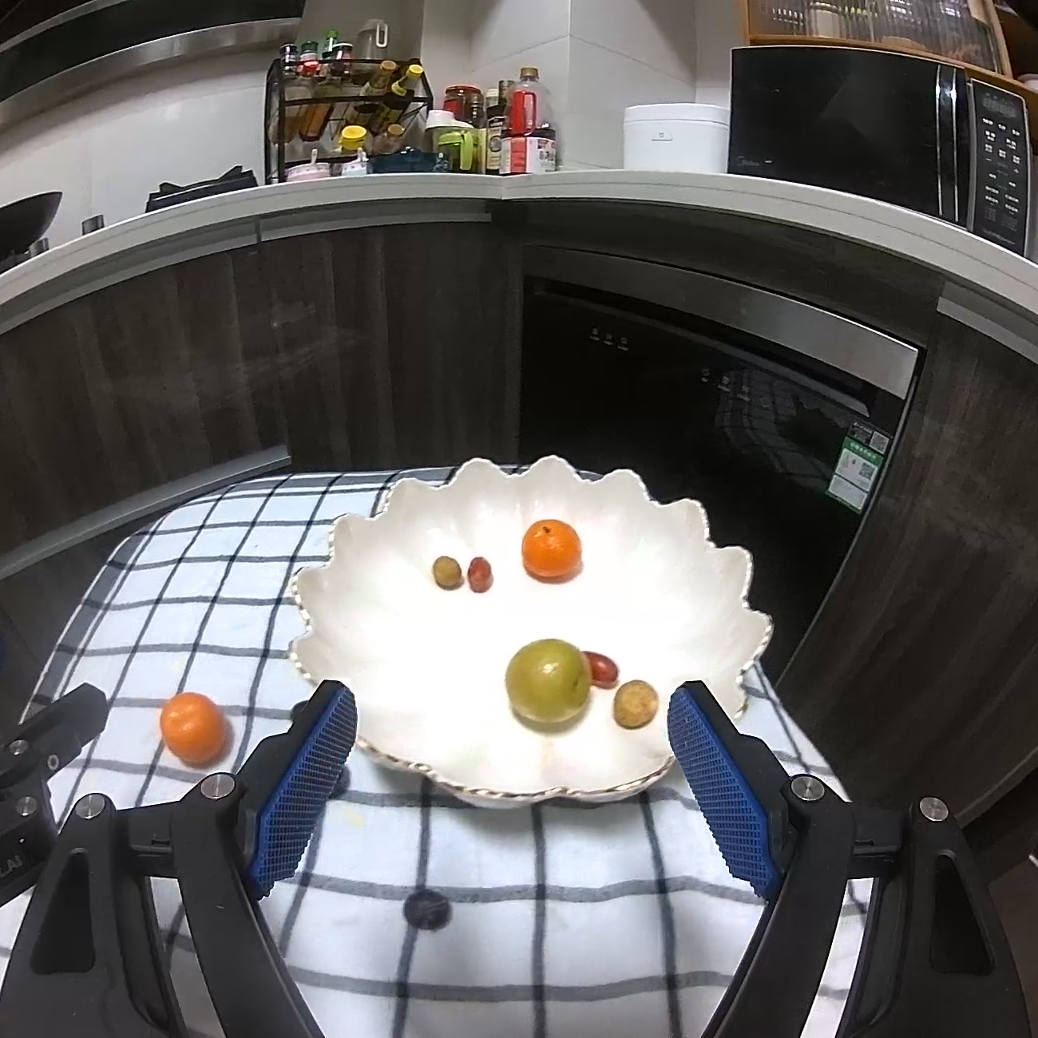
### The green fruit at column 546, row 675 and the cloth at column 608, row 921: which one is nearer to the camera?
The cloth.

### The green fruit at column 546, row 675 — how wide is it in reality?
4.6 cm.

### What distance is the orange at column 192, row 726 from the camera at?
22.9 cm.

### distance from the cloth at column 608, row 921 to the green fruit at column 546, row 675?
13.5 cm.

